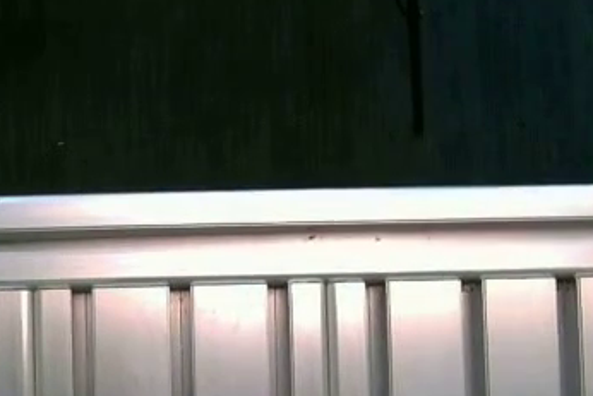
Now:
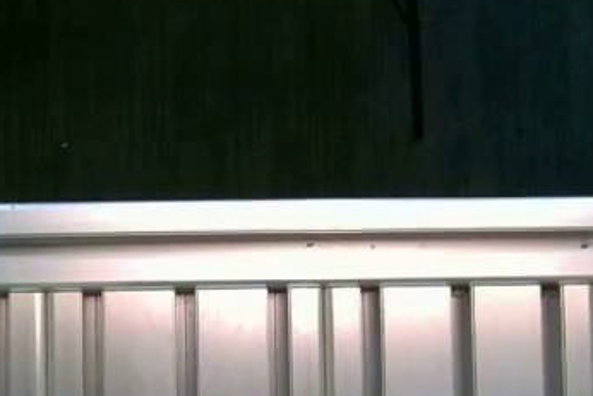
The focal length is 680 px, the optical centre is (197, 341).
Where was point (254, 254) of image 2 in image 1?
[252, 248]
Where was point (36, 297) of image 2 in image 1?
[23, 295]
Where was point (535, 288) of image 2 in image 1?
[550, 281]
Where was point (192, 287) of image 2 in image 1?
[188, 283]
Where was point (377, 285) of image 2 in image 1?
[383, 279]
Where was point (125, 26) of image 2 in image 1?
[121, 23]
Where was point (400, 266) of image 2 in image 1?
[406, 259]
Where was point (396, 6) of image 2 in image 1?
out of view
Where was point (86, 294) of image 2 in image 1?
[75, 291]
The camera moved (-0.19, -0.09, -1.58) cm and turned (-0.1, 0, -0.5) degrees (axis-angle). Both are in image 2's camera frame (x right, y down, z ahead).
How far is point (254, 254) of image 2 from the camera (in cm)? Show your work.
Same point in image 1: (252, 248)
Lens distortion: small
Corrected for the turn = (252, 248) rotated by (0.1, 0, 0.5) degrees = (253, 247)
Shift in y = 247 - 254 = -7 px, too small to triangulate
Depth by eye ~ 29.1 cm
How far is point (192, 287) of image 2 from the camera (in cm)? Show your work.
Same point in image 1: (188, 283)
Lens distortion: small
Corrected for the turn = (188, 283) rotated by (0.1, 0, 0.5) degrees = (189, 282)
Shift in y = 282 - 287 = -5 px, too small to triangulate
Depth by eye ~ 29.0 cm
